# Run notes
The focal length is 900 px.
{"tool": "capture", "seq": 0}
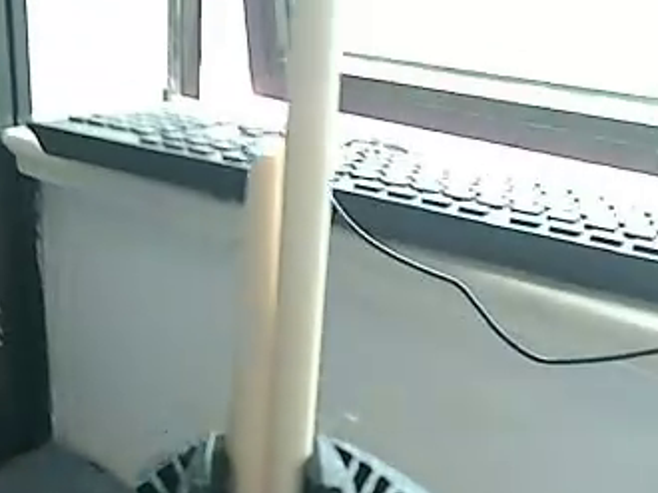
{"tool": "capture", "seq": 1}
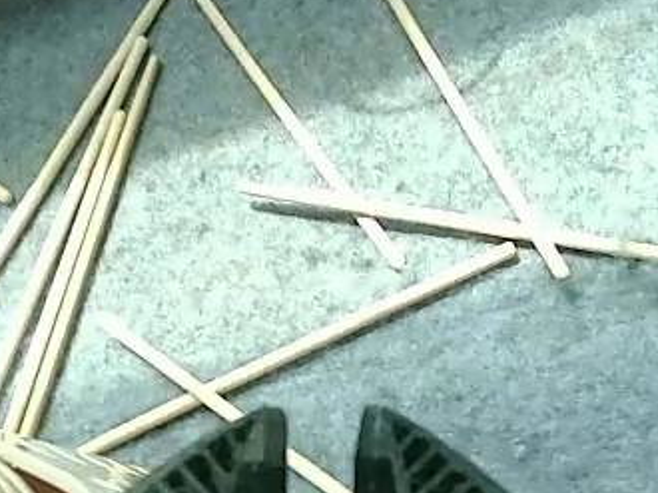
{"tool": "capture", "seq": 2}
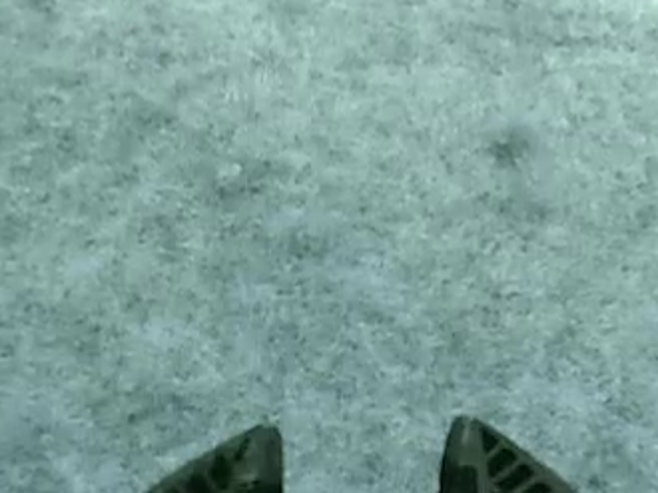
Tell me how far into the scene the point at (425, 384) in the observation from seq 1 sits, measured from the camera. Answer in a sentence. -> The point at (425, 384) in the observation from seq 1 is at a depth of 31.9cm.
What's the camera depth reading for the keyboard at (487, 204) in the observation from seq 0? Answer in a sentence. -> The depth at the keyboard at (487, 204) in the observation from seq 0 is 47.5cm.
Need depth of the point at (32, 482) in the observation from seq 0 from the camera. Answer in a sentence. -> The range from the camera to the point at (32, 482) in the observation from seq 0 is 67.8cm.
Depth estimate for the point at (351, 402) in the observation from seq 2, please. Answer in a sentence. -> Along the camera's viewing axis, the point at (351, 402) in the observation from seq 2 is 16.4cm out.
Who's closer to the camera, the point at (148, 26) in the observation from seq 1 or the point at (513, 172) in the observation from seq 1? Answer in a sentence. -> Comparing the point at (148, 26) in the observation from seq 1 with the point at (513, 172) in the observation from seq 1, the nearer to the camera is the point at (513, 172) in the observation from seq 1.
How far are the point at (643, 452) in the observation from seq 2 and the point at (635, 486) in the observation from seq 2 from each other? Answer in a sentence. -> The point at (643, 452) in the observation from seq 2 and the point at (635, 486) in the observation from seq 2 sit about 0.7cm from each other.
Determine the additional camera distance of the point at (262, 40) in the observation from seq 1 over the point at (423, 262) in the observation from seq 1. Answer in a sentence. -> The front-to-back separation from the point at (423, 262) in the observation from seq 1 back to the point at (262, 40) in the observation from seq 1 is 5.4cm.
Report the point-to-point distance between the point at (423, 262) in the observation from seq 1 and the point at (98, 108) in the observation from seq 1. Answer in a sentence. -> The straight-line distance between the point at (423, 262) in the observation from seq 1 and the point at (98, 108) in the observation from seq 1 is 16.6cm.
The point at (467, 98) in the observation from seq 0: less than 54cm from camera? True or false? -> false
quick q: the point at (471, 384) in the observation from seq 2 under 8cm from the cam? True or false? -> false
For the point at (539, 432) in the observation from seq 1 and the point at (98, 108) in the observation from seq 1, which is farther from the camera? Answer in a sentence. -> Of the point at (539, 432) in the observation from seq 1 and the point at (98, 108) in the observation from seq 1, the more remote from the camera is the point at (98, 108) in the observation from seq 1.
